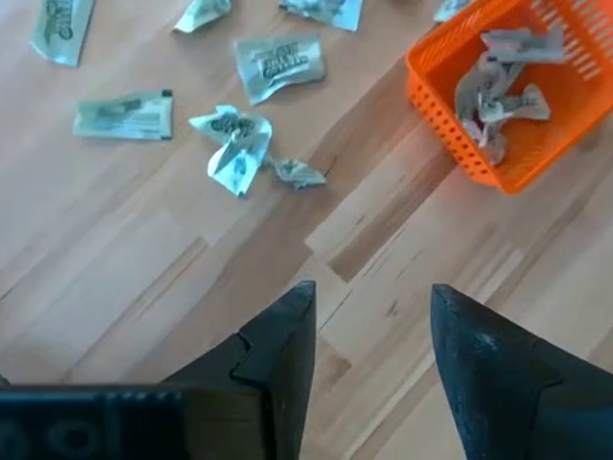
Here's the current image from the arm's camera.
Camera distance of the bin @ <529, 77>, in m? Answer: 0.315 meters
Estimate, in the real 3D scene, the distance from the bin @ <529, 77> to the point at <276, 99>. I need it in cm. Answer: 20.1 centimeters
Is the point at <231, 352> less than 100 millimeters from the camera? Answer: Yes
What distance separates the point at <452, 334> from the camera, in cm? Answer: 9.3 centimeters
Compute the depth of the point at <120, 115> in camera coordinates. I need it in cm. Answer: 29.7 centimeters
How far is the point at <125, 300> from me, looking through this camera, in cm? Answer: 29.3 centimeters
